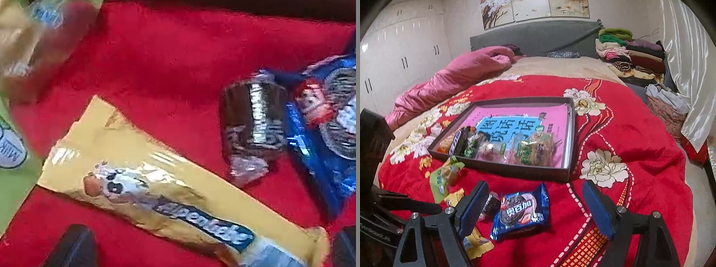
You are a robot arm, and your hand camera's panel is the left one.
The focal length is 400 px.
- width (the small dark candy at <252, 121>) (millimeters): 26
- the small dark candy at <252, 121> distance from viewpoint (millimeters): 156
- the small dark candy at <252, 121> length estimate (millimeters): 43
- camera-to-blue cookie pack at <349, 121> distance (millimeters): 169
